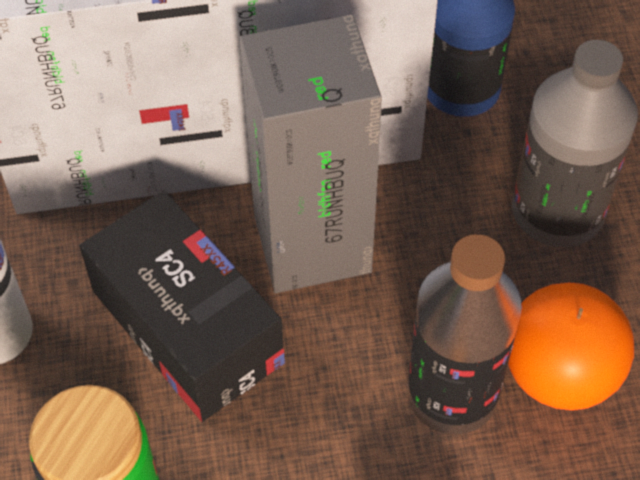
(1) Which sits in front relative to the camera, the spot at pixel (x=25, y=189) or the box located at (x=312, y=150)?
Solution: the box located at (x=312, y=150)
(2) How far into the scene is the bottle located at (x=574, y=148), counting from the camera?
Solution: 33.9 inches
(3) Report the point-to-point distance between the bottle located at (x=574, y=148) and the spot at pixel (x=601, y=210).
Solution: 3.5 inches
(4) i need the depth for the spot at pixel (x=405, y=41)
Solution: 34.7 inches
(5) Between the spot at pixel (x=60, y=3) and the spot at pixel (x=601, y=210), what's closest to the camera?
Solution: the spot at pixel (x=60, y=3)
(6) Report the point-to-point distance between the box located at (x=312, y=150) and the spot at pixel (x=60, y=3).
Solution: 7.1 inches
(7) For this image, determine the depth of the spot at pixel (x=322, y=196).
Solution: 33.5 inches
